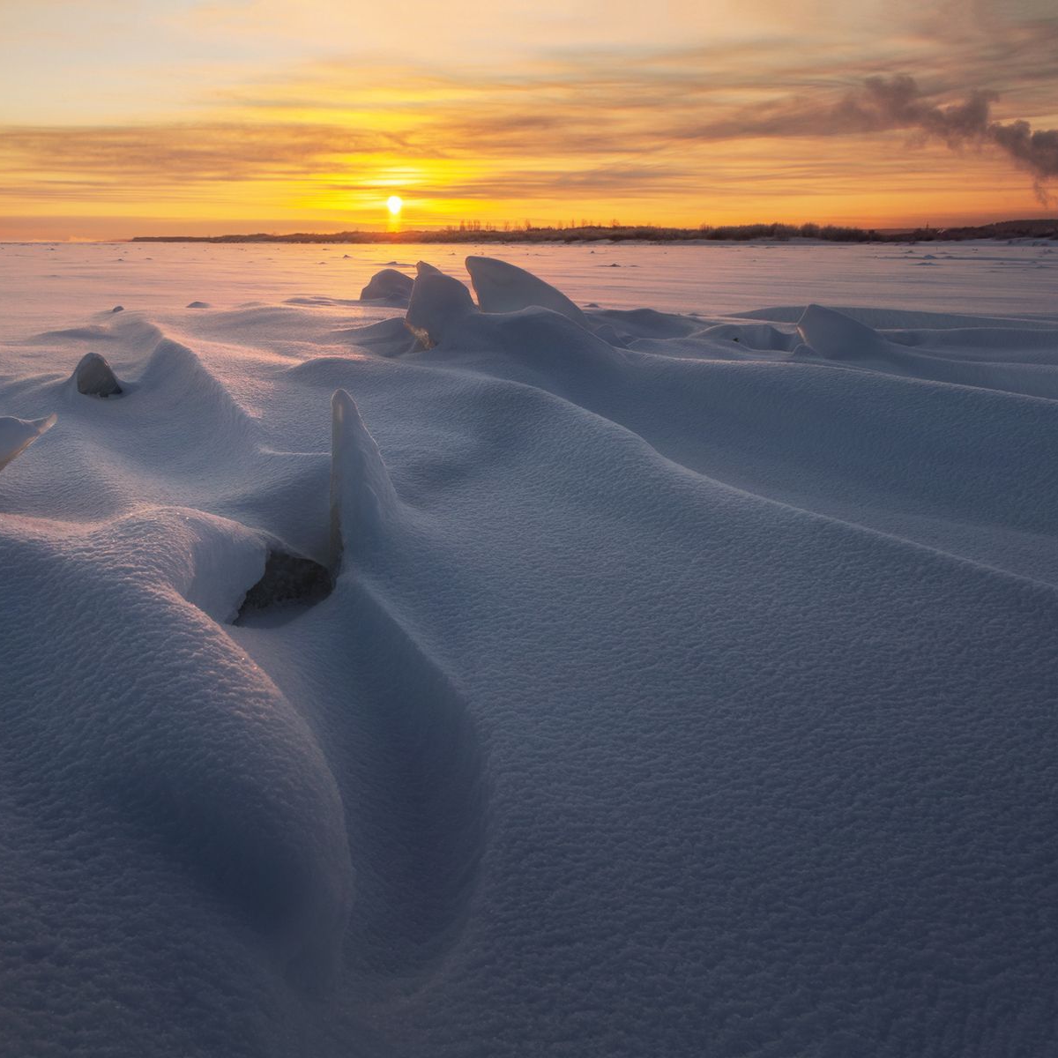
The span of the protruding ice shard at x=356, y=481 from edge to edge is 0.16 m.
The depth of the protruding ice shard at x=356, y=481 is 2.52 m.
